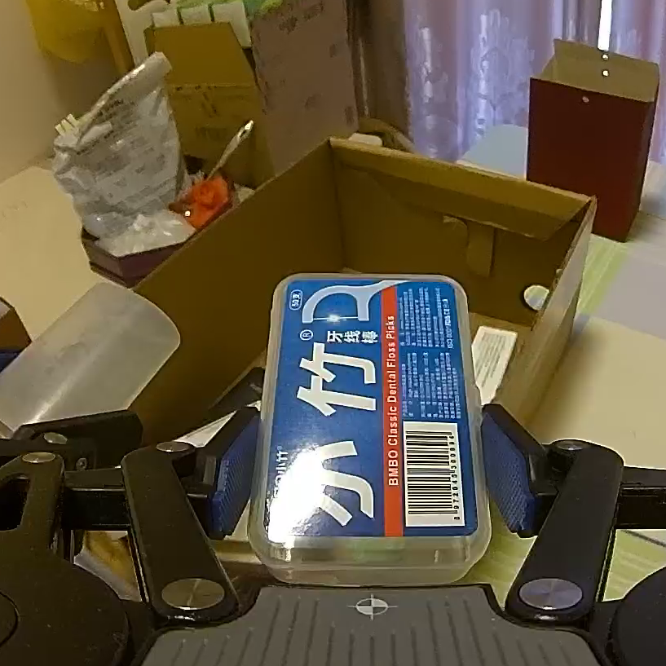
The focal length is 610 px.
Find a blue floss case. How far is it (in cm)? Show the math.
Location: (373, 410)
Endpoints: (259, 430), (478, 430)
Size in pixels = 478 - 259 = 219 px
Actual size ≈ 4.7 cm
Depth = focal length * actual size / size in pixels = 610 * 4.7 / 219 = 13.1 cm
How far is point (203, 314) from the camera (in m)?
0.395
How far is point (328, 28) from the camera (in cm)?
129.0
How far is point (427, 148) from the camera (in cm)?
186.7
